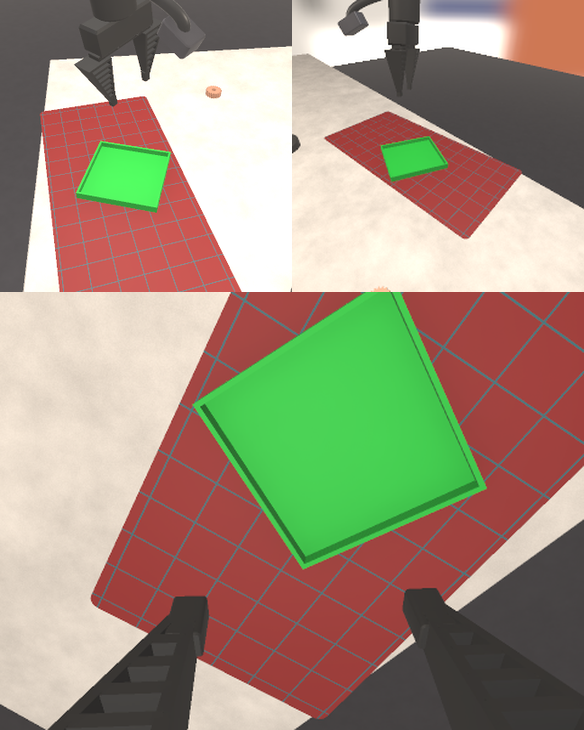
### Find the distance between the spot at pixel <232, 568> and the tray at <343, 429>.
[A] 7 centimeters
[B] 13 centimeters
B

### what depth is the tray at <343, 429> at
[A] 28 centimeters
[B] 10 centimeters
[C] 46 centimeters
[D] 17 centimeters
A

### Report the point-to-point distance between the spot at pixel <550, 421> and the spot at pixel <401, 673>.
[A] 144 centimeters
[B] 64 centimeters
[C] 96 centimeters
A

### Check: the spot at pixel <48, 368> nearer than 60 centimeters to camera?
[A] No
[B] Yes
B

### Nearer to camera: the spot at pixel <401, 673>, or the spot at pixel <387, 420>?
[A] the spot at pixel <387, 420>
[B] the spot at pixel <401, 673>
A

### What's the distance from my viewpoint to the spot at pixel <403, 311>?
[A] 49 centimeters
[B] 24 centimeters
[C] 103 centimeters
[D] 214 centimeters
B

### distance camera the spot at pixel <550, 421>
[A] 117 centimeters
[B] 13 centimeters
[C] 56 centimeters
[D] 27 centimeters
D

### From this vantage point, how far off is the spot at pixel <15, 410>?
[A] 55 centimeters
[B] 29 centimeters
B

